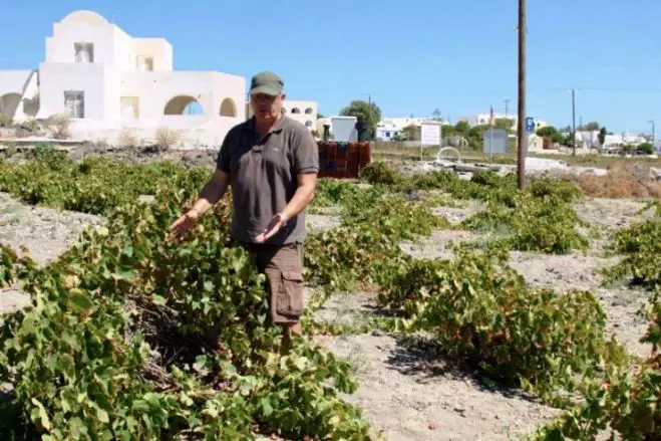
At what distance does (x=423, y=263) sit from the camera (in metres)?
7.07

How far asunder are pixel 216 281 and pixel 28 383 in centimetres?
124

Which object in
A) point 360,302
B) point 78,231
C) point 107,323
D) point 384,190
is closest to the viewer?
point 107,323

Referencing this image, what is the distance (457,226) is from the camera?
45.9 feet

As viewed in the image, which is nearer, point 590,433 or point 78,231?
point 590,433

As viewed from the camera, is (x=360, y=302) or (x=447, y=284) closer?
(x=447, y=284)

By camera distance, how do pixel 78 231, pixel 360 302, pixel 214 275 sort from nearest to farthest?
pixel 214 275 → pixel 360 302 → pixel 78 231

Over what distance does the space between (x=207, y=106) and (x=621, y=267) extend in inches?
1302

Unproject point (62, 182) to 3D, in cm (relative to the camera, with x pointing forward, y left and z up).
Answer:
(1415, 439, 63)

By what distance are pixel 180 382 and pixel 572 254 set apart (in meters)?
8.25

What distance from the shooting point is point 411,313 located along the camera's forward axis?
655 centimetres

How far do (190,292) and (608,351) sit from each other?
2407mm

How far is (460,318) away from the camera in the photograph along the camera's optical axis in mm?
5352

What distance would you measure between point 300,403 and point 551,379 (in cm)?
195

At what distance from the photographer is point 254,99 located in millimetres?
4359

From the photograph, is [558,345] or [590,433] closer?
[590,433]

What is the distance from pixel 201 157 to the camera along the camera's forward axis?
2827 cm

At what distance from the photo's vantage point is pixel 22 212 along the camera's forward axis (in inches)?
481

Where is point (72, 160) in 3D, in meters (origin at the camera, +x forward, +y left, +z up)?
(25.08, 7.49, 1.75)

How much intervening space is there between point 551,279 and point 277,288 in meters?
5.53

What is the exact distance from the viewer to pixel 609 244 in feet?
40.8

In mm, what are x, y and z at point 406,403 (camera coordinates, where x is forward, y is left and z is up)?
(4855, -429, -1027)

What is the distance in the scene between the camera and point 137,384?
3562 mm
